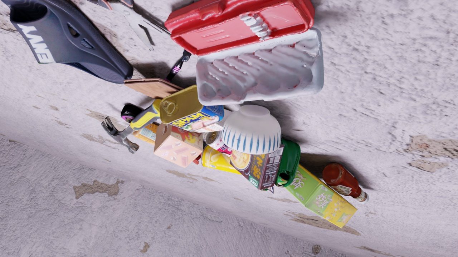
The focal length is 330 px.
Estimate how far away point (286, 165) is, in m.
0.74
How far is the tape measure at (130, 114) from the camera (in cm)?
87.8
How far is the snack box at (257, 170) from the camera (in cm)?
71.3
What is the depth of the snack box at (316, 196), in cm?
86.2
